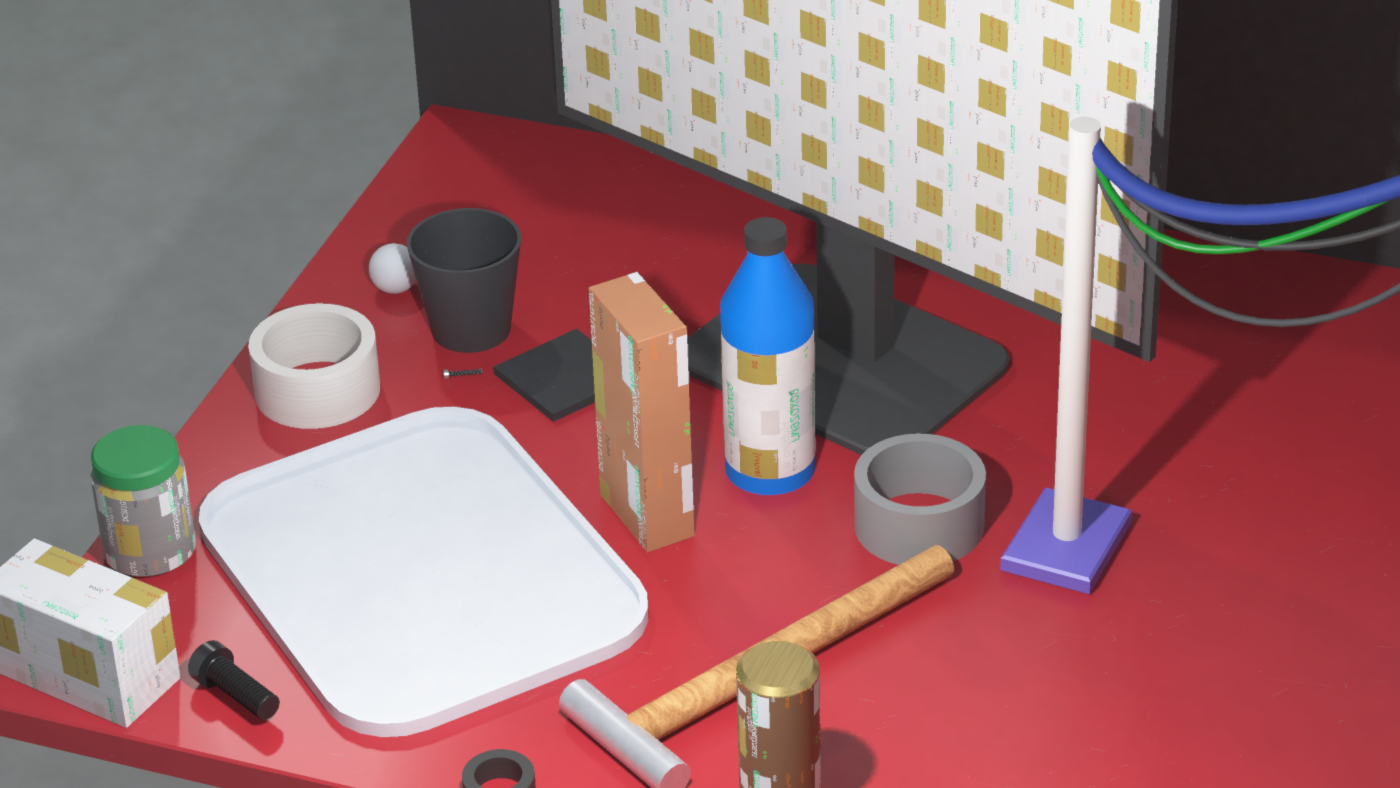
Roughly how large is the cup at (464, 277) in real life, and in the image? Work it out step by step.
Physical size: about 11.4 cm
Endpoints: (464, 208), (464, 352)
Apparent size = 352 - 208 = 144 px
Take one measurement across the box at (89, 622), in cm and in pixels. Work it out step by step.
Physical size: about 9.7 cm
Endpoints: (59, 698), (111, 570)
Apparent size = sqrt((111 - 59)^2 + (698 - 570)^2) = 138 px
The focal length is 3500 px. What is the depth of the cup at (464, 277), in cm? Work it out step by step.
Distance from the camera = focal length * physical size / apparent size = 3500 * 11.4 / 144 = 277.1 cm
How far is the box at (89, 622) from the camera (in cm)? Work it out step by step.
Distance from the camera = focal length * physical size / apparent size = 3500 * 9.7 / 138 = 246.0 cm
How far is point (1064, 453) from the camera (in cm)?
245.4
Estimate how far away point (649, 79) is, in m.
2.678
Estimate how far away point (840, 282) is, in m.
2.667
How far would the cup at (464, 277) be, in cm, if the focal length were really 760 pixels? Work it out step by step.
Distance from the camera = focal length * physical size / apparent size = 760 * 11.4 / 144 = 60.2 cm
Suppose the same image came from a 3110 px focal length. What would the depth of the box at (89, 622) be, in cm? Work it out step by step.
Distance from the camera = focal length * physical size / apparent size = 3110 * 9.7 / 138 = 218.6 cm
